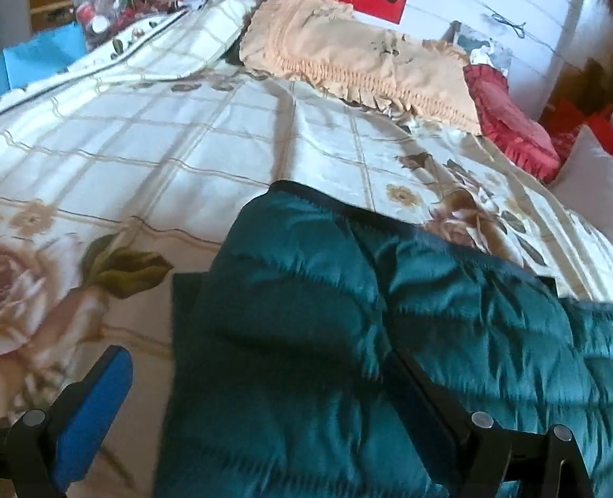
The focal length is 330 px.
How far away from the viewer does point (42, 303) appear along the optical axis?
179 millimetres

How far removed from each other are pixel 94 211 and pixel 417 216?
33.1cm

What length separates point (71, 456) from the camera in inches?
2.07

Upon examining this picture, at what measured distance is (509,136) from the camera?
0.734 m

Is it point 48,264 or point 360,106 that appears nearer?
point 48,264

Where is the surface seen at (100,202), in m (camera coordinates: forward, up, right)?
(0.259, 0.046, -0.189)

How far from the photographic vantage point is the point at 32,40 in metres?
0.462

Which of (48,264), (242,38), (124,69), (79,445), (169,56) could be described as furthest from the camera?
(242,38)

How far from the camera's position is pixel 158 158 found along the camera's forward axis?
1.052ft

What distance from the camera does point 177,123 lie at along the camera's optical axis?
379 millimetres

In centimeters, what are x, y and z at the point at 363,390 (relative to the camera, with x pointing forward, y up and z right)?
(12.3, -5.7, 2.4)

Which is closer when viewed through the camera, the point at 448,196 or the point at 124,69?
the point at 448,196

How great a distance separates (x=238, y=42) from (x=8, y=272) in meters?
0.765

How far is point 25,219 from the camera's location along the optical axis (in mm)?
222

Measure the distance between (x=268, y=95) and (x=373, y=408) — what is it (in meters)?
0.507

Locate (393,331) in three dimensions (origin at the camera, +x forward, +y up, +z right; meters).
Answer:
(0.146, -0.038, 0.042)

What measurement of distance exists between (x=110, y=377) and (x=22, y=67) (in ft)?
2.853

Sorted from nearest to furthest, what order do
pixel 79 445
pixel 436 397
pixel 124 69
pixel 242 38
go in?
pixel 79 445, pixel 436 397, pixel 124 69, pixel 242 38

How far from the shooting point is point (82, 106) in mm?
379

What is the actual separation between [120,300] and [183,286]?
0.220 feet

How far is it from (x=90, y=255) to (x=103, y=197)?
73 millimetres

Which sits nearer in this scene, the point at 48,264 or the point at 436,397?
the point at 436,397

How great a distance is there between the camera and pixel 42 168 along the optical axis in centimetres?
27.1
